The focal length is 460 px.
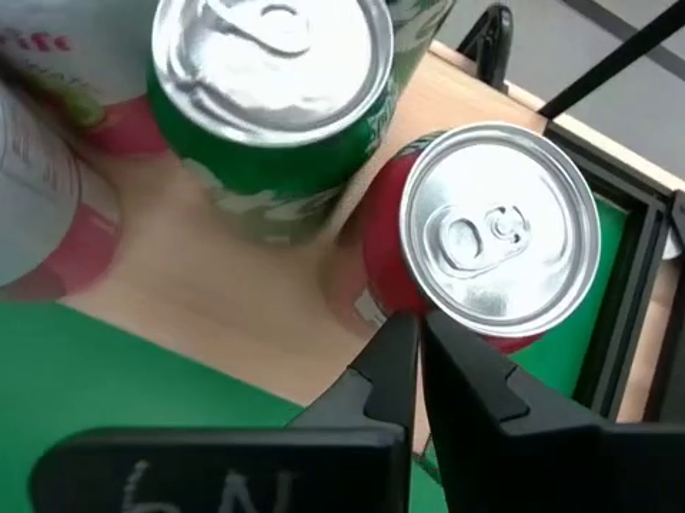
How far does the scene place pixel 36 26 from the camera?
117 millimetres

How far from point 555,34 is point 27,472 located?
1.526m

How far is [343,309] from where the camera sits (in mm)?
214

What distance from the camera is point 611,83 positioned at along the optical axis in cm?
130.9

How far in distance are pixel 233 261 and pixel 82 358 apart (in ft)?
0.329

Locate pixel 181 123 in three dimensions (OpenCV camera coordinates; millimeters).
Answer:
(-35, -29, 104)

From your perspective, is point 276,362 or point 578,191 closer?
point 578,191

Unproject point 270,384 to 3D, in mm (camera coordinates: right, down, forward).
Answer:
(-32, 58, 213)

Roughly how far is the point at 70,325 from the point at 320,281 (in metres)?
0.132

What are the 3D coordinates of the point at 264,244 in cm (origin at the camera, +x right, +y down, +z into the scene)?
(-3.6, -0.6, 22.0)

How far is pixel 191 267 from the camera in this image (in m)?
0.214

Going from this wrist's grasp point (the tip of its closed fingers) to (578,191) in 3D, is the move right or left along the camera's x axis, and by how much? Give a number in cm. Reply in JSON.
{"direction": "right", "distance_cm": 4.6}

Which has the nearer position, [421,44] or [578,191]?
[578,191]

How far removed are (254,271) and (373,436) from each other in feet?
0.615

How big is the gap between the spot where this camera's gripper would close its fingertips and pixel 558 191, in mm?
55

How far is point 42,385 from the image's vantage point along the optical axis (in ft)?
0.792

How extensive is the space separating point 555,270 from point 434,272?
34 mm

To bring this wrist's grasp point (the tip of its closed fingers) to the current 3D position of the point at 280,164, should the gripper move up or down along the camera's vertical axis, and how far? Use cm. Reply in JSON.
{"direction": "up", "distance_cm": 3.9}

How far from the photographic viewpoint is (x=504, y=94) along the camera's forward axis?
0.252 m

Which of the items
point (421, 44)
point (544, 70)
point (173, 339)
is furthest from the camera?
point (544, 70)

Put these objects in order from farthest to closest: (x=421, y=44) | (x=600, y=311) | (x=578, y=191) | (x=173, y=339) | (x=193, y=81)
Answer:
(x=600, y=311)
(x=173, y=339)
(x=421, y=44)
(x=578, y=191)
(x=193, y=81)

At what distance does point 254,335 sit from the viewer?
21.4 cm

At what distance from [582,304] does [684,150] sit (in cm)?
140.1

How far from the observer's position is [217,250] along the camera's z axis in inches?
8.52

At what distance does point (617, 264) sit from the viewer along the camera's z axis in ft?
0.963

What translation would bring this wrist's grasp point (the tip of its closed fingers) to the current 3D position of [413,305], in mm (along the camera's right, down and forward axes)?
(-2, -5, 10)

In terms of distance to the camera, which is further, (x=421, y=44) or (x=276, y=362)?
(x=276, y=362)
